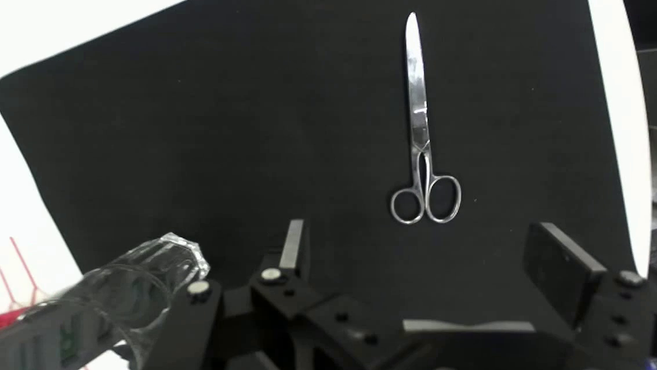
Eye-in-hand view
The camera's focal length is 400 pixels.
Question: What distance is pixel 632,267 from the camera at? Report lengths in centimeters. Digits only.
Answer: 30.2

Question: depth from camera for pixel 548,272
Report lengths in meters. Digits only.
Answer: 0.138

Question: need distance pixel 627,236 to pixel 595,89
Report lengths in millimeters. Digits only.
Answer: 116

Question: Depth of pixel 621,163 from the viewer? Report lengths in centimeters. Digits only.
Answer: 28.5

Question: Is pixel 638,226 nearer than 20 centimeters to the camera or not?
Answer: no

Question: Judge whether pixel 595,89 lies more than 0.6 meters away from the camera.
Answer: no

